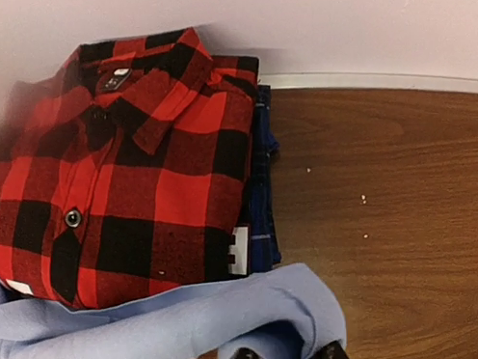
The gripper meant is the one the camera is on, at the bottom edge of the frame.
Please report the distance between the lens and the dark blue garment at <262, 214>. I need it in mm. Number only.
261

does the tool need to go right to center on the dark blue garment at <262, 214>
(yes/no)
No.

